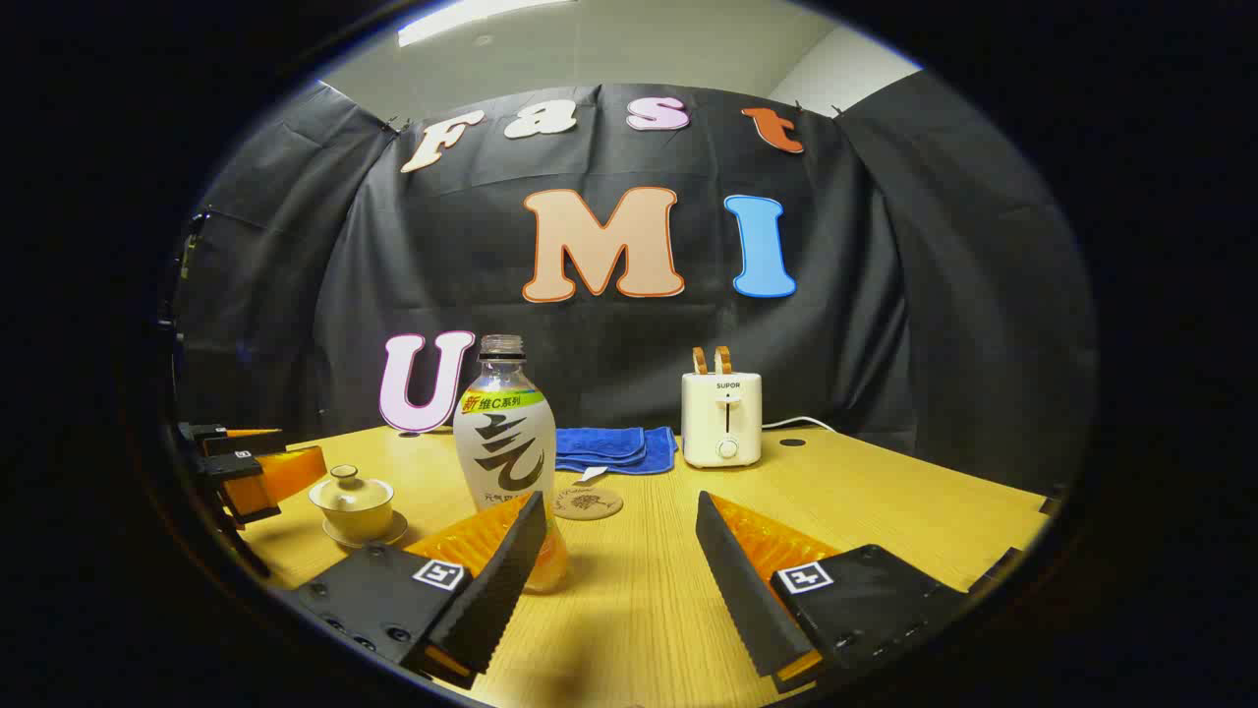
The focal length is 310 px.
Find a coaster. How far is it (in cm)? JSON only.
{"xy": [587, 503], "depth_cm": 35.7}
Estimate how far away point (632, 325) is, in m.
0.742
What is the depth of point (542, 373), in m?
0.765
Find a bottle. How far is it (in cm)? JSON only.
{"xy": [505, 452], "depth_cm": 15.8}
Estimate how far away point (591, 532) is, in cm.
28.7
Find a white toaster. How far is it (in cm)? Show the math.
Position in the image: (723, 417)
Edge pixels: (681, 419), (761, 419)
Apparent size = 761 − 681 = 80 px
Actual size ≈ 12.9 cm
Distance = focal length × actual size / apparent size = 310 × 12.9 / 80 = 50.0 cm
